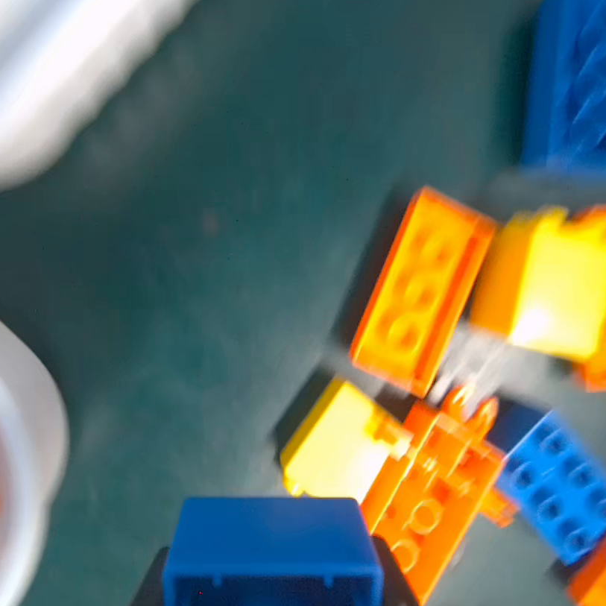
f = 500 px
Which vertical rule-of-thirds line is the small blue brick at pixel [565, 490] nearer to: right or left?
1. left
2. right
2. right
If the image is split into two equal columns numbered 0 and 1 from the right, which holds the small blue brick at pixel [565, 490], column 1 or column 0?
1. column 1
2. column 0
2. column 0
